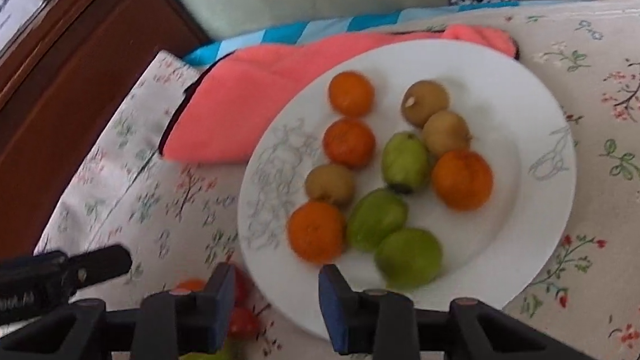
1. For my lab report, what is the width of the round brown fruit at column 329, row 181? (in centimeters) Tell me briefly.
Around 2.9 cm, I'd say.
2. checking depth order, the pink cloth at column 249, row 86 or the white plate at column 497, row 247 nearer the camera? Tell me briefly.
Pretty sure it's the white plate.
